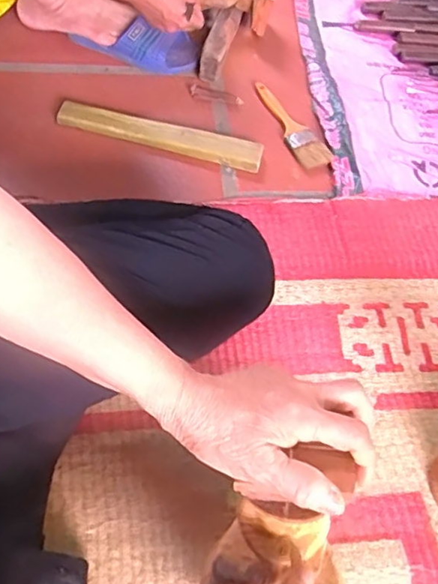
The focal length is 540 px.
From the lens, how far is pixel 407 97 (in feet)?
2.617

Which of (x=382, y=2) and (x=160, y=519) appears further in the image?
(x=382, y=2)

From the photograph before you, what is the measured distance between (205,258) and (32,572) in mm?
276

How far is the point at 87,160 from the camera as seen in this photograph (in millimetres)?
704

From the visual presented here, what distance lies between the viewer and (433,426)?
579mm

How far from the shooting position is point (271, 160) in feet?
2.386

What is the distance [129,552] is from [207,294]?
22.8cm

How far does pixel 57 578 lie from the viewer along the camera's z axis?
1.472 ft

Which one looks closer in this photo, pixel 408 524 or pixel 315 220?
pixel 408 524

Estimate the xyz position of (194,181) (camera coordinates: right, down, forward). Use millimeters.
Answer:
(-32, -151, 699)

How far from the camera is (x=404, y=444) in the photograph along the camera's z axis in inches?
22.40

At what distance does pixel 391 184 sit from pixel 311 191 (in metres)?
0.111

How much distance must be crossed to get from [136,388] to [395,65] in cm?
73.5

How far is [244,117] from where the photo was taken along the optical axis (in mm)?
763

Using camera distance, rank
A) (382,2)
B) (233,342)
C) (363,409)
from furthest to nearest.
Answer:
(382,2) → (233,342) → (363,409)

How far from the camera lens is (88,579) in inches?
19.21

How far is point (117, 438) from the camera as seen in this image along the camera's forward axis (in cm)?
54.6

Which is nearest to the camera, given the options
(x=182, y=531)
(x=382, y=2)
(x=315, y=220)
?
(x=182, y=531)

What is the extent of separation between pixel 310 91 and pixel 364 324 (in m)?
0.387

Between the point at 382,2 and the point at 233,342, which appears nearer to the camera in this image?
the point at 233,342

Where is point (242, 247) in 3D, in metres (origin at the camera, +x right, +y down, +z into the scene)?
(0.023, -0.048, 0.520)

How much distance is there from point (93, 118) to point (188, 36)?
22.7 centimetres

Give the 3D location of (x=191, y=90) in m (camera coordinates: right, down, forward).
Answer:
(-0.041, -0.310, 0.778)
